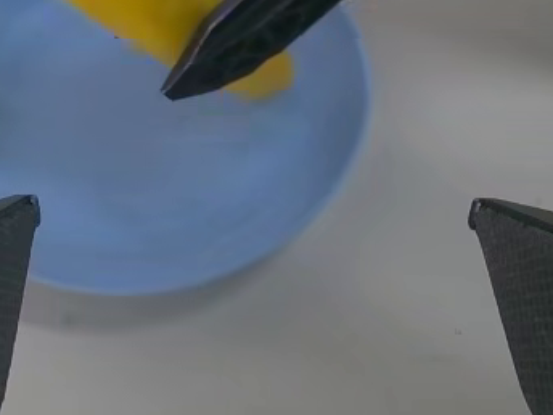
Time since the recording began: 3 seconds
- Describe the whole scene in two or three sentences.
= A round blue plate rests on a pale, whitish surface, with a blurry yellow object above or on it near the top. A dark, pointed piece overlaps the yellow object. Dark textured gripper fingers show at the left and right edges.
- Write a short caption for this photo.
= A blurry yellow object sits over a round blue plate on a pale surface.
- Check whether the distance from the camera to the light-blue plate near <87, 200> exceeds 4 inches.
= yep
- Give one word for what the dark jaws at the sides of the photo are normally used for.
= Gripping
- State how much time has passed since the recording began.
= 3 seconds have passed since the recording began.
